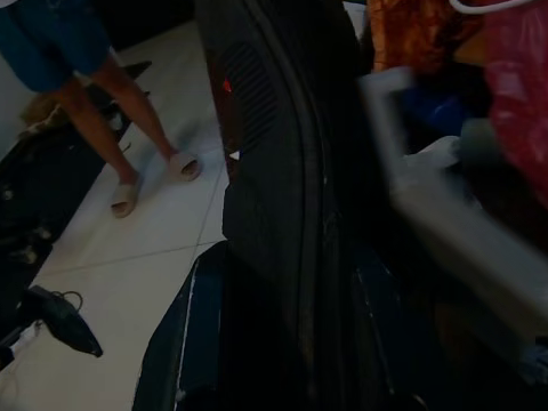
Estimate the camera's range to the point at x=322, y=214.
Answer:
0.09 metres
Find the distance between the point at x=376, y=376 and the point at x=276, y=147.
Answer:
0.05 metres
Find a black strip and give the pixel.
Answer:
x=266, y=123
